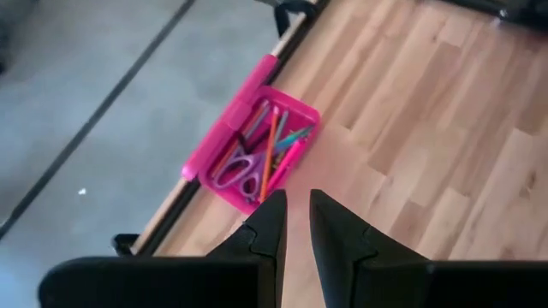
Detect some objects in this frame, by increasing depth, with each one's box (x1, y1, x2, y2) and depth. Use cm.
pink pencil case: [182, 55, 320, 214]; 37.7 cm
black metal clamp: [111, 234, 140, 257]; 48.0 cm
pink marker: [267, 139, 305, 192]; 49.3 cm
teal pen: [276, 126, 313, 151]; 50.2 cm

